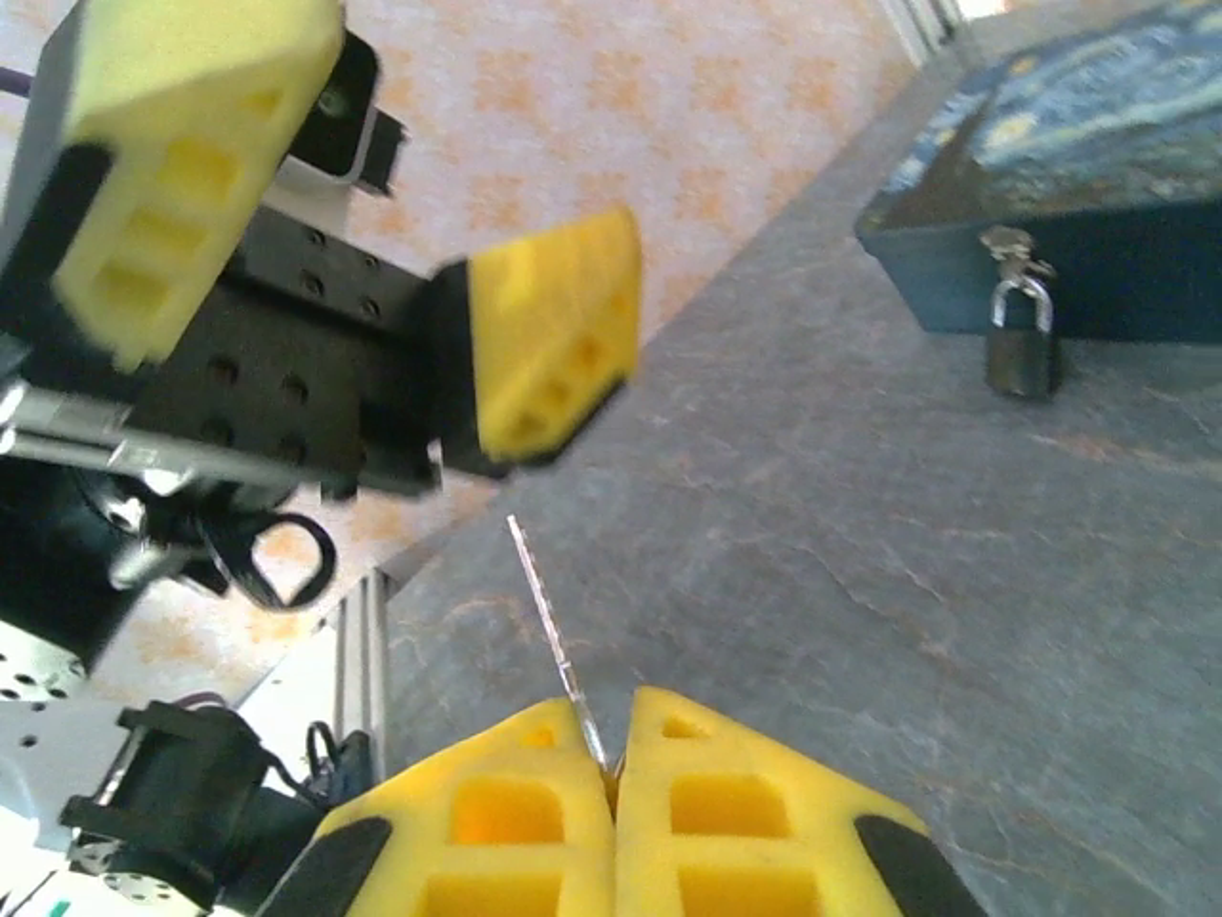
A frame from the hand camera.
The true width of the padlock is 27 mm.
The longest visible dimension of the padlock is 51 mm.
